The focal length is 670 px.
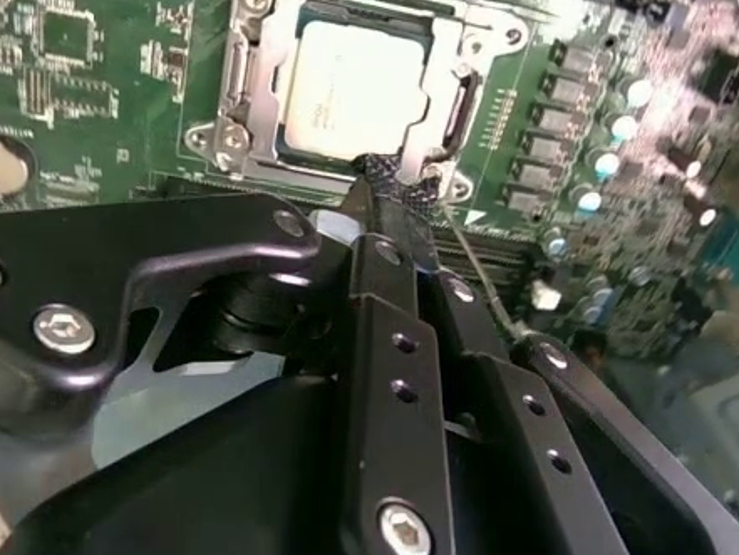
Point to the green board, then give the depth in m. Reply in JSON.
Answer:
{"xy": [52, 37], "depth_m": 0.202}

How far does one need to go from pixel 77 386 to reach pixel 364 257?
2.51 inches

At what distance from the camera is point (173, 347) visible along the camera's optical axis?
10.3cm

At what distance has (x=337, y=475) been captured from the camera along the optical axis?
6.9 cm

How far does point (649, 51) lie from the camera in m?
0.22

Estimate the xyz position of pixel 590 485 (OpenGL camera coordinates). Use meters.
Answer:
(0.027, -0.025, -0.084)

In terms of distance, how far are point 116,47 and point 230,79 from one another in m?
0.04

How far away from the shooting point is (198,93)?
21.5cm

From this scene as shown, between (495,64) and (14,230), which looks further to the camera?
(495,64)

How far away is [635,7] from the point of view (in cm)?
20.3

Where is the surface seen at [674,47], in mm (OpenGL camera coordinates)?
(99, 75, -217)

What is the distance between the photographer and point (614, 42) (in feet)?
0.71

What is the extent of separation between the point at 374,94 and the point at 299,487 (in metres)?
0.16

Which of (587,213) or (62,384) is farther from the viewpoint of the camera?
(587,213)

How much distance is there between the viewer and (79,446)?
0.236 feet

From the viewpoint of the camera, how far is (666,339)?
0.939ft

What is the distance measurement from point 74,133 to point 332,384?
17.4cm

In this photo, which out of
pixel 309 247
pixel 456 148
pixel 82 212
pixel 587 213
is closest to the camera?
pixel 82 212
